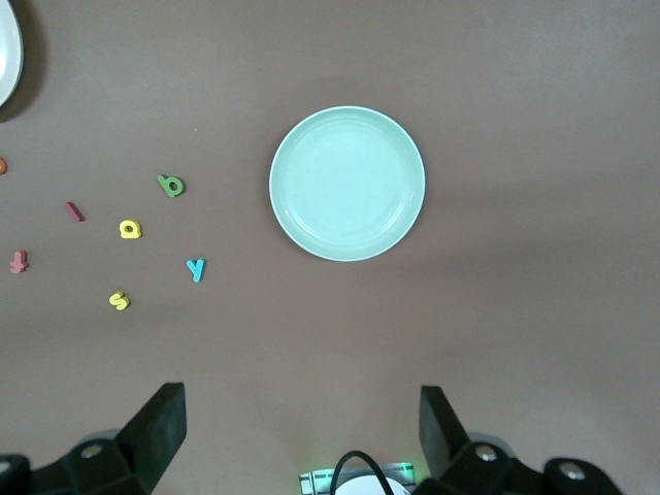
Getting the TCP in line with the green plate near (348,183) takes 35 mm to the right and 104 mm up.
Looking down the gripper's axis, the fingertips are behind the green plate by 380 mm.
